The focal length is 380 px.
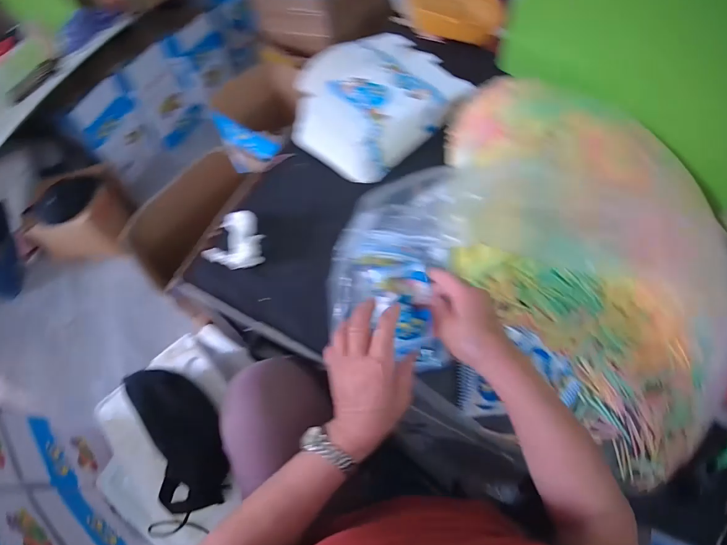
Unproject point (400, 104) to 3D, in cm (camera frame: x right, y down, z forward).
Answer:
(7.1, -27.6, 58.4)

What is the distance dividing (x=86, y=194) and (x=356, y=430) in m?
1.165

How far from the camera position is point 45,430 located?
0.628m

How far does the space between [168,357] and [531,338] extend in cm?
64.9

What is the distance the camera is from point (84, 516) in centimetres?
53.2

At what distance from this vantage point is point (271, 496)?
0.302 m

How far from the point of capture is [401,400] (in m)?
0.358

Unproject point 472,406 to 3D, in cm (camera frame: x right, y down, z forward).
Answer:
(13.9, 15.8, 42.9)

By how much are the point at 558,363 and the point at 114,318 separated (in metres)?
1.297

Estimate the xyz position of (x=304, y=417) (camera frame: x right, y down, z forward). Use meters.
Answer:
(-0.064, 0.164, 0.406)

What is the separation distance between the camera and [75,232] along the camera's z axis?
3.373ft

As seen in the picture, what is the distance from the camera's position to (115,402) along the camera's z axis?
58.8cm

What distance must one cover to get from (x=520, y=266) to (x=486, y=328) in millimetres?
187

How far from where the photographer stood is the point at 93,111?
1.078m

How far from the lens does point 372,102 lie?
581 millimetres

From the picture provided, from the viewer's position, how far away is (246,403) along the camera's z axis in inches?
15.27

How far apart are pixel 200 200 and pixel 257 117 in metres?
0.309

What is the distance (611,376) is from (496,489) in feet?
0.744
